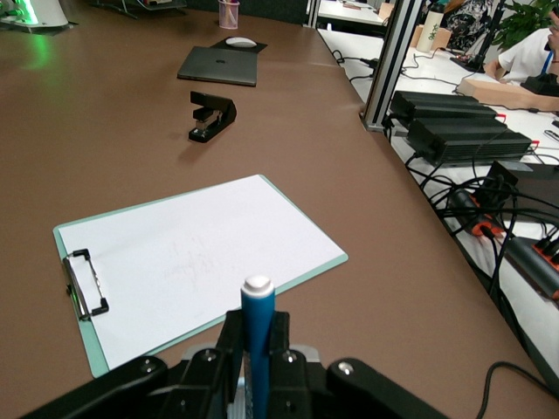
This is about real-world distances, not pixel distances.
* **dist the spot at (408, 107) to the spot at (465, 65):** 98.9cm
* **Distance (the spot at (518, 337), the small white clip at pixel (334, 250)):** can't see any small white clip
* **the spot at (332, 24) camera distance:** 237.4cm
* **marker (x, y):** (258, 327)
